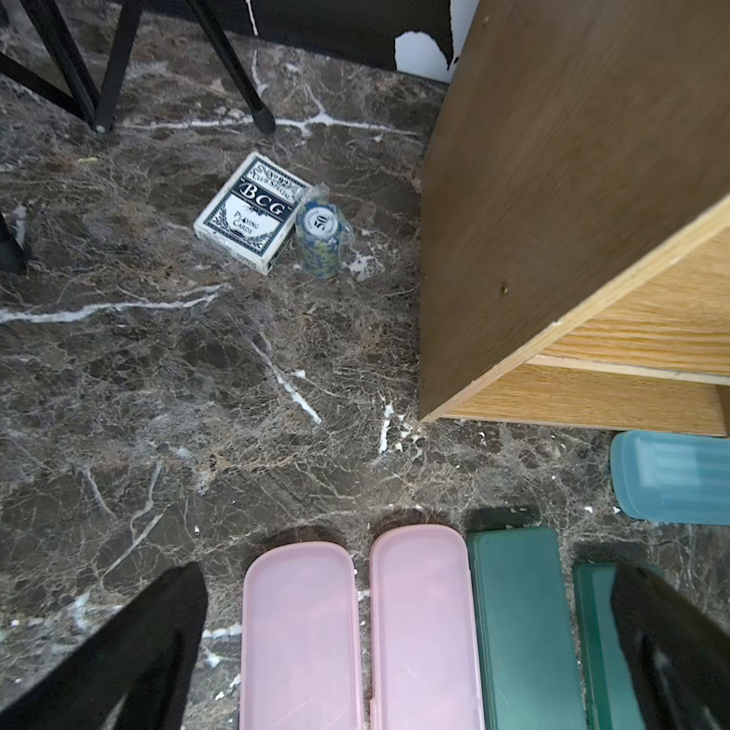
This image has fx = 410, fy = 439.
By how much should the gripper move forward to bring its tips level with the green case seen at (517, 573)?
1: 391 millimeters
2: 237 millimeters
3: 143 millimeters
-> 3
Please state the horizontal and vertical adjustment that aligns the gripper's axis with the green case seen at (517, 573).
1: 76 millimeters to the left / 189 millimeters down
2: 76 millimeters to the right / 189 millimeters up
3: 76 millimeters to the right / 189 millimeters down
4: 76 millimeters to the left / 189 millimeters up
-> 3
